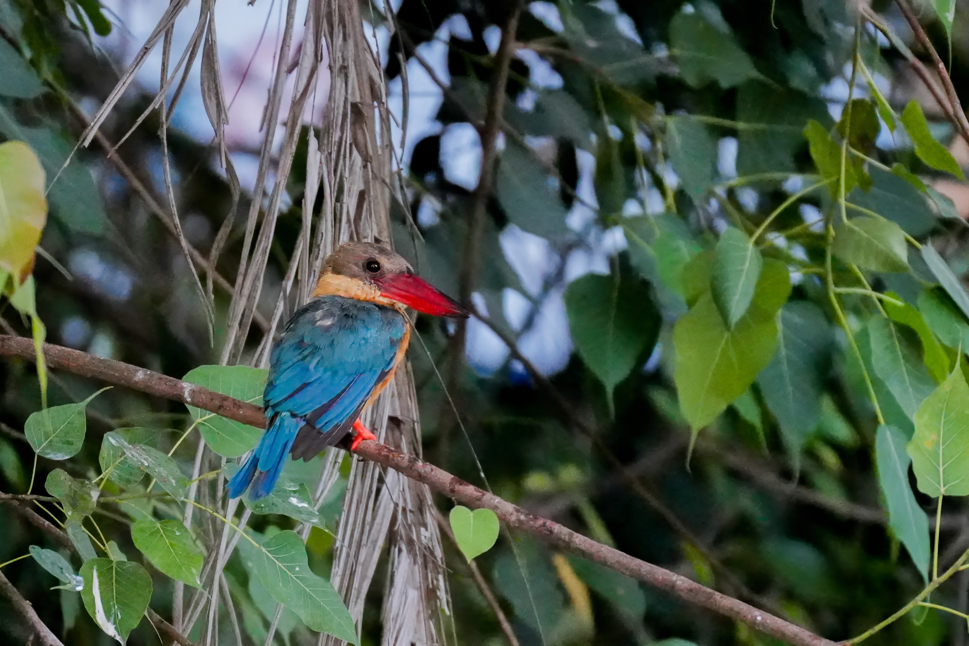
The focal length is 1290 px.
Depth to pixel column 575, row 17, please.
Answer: 1328 millimeters
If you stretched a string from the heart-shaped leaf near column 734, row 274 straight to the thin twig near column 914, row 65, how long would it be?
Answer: 280 millimeters
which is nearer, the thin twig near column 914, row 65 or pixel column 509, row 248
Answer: the thin twig near column 914, row 65
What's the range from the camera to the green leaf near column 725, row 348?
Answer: 1021 millimeters
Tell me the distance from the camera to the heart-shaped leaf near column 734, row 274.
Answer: 997 millimeters
